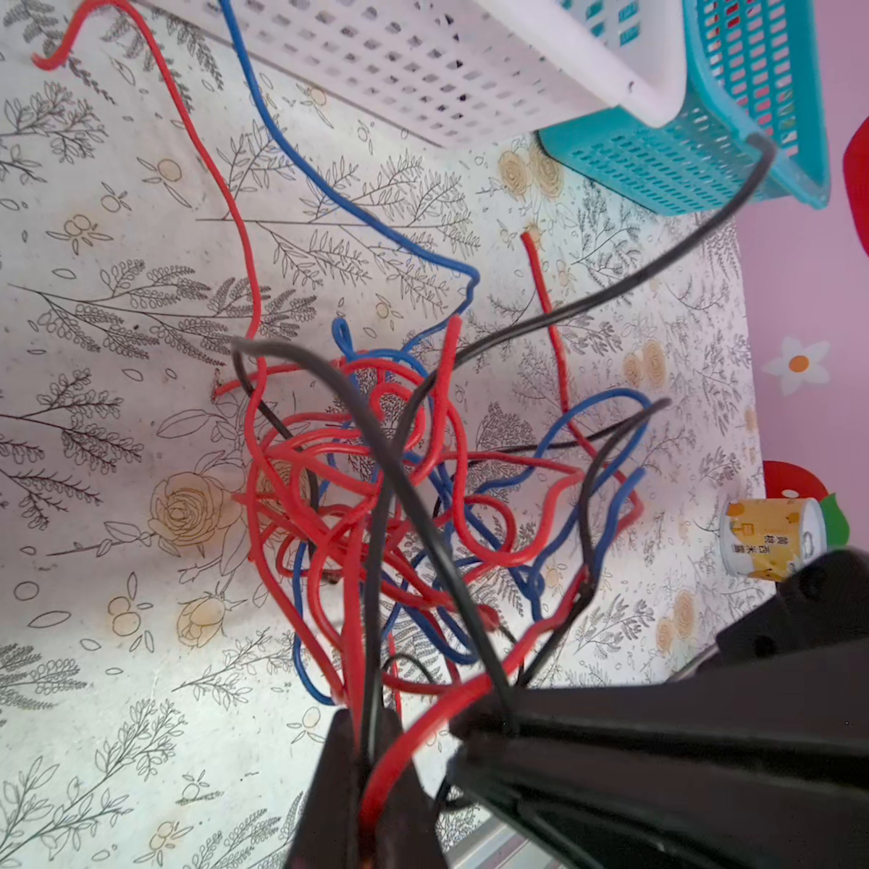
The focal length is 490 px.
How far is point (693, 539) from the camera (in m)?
0.437
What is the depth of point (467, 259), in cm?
28.3
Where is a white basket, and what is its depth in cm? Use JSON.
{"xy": [471, 70], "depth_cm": 19.5}
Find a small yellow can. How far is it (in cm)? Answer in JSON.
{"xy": [770, 529], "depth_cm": 43.9}
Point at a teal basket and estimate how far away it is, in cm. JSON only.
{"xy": [678, 167], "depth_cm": 33.1}
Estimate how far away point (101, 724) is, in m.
0.163
